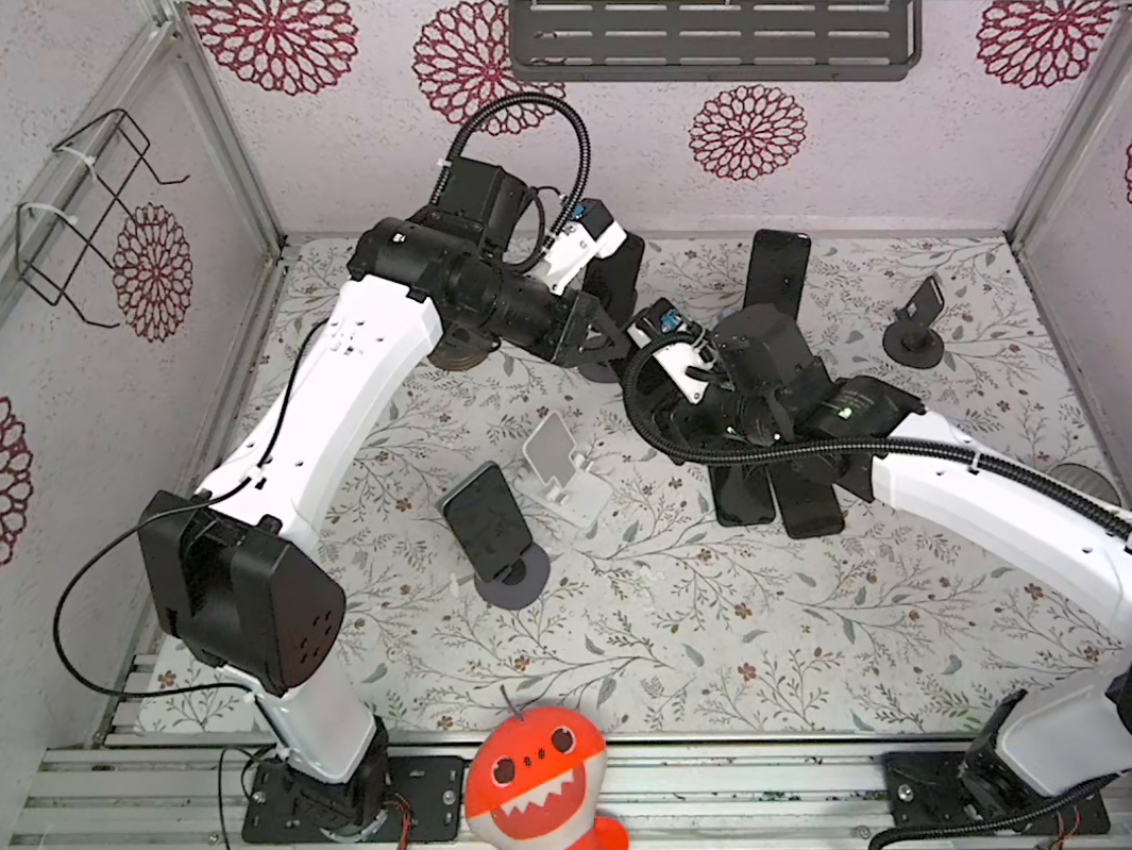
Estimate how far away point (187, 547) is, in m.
0.473
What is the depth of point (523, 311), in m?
0.657
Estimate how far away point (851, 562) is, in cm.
91.3
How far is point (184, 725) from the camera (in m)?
0.800
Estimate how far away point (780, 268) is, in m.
0.999
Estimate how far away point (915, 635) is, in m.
0.858
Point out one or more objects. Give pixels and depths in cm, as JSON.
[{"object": "black stand", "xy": [913, 340], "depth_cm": 107.5}, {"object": "middle centre phone", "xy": [800, 471], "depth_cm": 60.0}, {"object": "white phone stand", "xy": [573, 484], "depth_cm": 94.5}, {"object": "red shark plush toy", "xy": [535, 778], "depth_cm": 68.7}, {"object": "grey round stand front", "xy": [527, 573], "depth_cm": 90.0}, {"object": "front left phone", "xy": [485, 517], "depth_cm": 102.3}]
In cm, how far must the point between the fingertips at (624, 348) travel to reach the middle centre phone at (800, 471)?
22.0
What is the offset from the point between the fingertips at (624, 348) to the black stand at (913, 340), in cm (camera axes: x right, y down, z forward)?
39.7, 0.4, 32.1
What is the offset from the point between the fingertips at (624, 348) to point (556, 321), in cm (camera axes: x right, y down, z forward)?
-5.9, -2.6, -8.1
